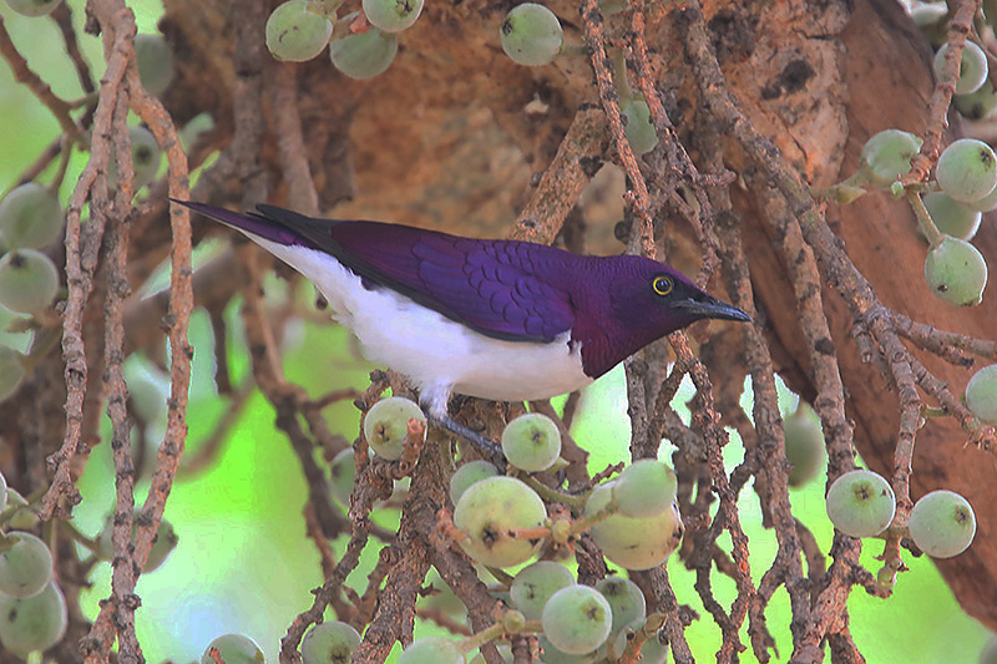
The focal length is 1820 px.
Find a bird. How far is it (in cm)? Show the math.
Position in the image: (480, 303)
Endpoints: (171, 198), (749, 318)
Size in the image = √((749 - 171)² + (318 - 198)²) = 590 px
True size ≈ 19.7 cm
Depth = focal length × true size / size in the image = 1820 × 19.7 / 590 = 60.8 cm
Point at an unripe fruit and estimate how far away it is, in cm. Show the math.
Position in the image: (633, 533)
Endpoints: (585, 513), (674, 548)
Size in the image = √((674 - 585)² + (548 - 513)²) = 96 px
True size ≈ 2.5 cm
Depth = focal length × true size / size in the image = 1820 × 2.5 / 96 = 47.4 cm
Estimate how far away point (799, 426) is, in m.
0.630
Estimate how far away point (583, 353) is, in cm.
60.5
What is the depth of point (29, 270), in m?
0.603
